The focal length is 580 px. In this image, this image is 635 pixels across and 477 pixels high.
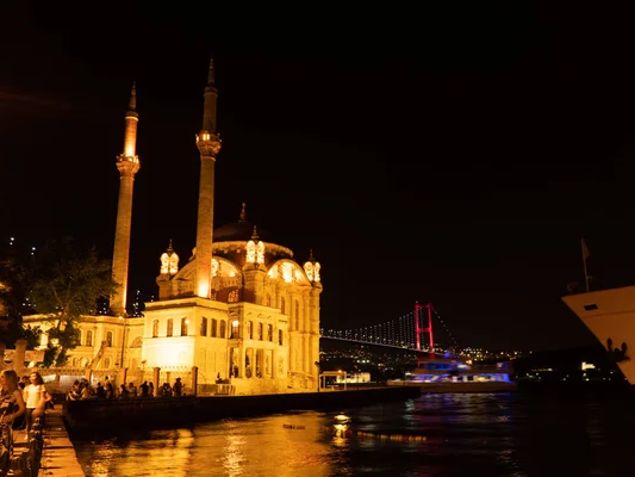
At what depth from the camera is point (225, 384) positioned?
136 feet

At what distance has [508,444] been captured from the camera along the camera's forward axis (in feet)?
72.1

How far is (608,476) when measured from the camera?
15.5 metres

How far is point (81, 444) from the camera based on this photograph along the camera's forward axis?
68.6ft

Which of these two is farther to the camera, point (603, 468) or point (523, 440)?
point (523, 440)

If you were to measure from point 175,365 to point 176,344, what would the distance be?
1.56m

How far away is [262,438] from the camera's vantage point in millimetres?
23426

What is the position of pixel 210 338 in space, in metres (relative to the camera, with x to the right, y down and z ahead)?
(-8.10, 7.51, 44.08)

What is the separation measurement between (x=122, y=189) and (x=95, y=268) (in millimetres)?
13066

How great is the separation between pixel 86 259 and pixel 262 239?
19916 mm

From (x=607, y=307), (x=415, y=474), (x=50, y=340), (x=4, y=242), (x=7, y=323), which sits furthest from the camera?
(x=50, y=340)

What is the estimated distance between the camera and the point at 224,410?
34.8m

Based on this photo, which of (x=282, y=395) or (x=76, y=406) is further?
(x=282, y=395)

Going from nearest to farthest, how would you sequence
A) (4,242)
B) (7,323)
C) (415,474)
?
(415,474)
(4,242)
(7,323)

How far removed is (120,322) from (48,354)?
11898 millimetres

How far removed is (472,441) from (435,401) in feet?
136

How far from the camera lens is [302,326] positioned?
59273mm

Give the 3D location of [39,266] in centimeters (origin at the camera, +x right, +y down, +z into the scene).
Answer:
(-1890, 191, 3971)

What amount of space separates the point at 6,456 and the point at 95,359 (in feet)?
128

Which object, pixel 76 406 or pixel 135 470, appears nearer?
pixel 135 470

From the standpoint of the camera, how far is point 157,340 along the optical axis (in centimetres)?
4459

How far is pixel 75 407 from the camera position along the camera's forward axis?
26.4 m

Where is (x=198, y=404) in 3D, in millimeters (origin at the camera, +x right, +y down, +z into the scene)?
(-6707, 9352, 32871)
